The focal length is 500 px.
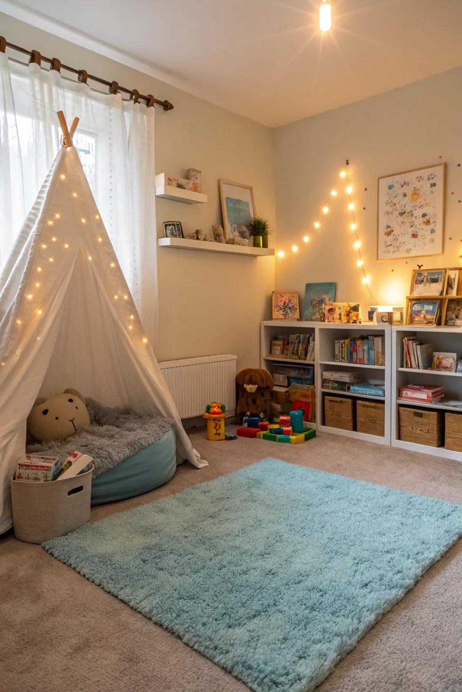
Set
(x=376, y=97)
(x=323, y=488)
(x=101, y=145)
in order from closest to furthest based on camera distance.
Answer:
(x=323, y=488)
(x=101, y=145)
(x=376, y=97)

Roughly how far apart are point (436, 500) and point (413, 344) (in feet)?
4.29

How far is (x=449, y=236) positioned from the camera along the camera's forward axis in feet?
12.4

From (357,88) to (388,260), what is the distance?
1.40 metres

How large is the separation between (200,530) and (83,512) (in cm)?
57

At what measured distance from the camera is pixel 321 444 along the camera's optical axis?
12.7 ft

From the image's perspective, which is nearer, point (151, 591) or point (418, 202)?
point (151, 591)

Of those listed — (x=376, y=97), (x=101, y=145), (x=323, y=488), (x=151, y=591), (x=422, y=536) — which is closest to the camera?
(x=151, y=591)

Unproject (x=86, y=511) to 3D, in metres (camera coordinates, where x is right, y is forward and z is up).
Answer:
(-0.70, 2.42, -0.80)

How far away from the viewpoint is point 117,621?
172 centimetres

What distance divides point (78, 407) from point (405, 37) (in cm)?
313

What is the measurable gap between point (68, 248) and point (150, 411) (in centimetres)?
115

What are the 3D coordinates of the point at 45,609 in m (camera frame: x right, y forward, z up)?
(-0.66, 1.79, -0.94)

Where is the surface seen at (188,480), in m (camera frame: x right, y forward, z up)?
(-0.26, 3.07, -0.82)

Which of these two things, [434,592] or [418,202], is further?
[418,202]

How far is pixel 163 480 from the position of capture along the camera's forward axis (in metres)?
2.95

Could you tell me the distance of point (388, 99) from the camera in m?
4.08

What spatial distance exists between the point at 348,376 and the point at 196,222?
1.80 m

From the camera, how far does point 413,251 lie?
3.98 m

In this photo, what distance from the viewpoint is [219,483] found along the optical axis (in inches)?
117

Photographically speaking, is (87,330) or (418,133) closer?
(87,330)

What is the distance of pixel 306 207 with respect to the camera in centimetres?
470

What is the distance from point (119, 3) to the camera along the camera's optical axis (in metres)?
2.90
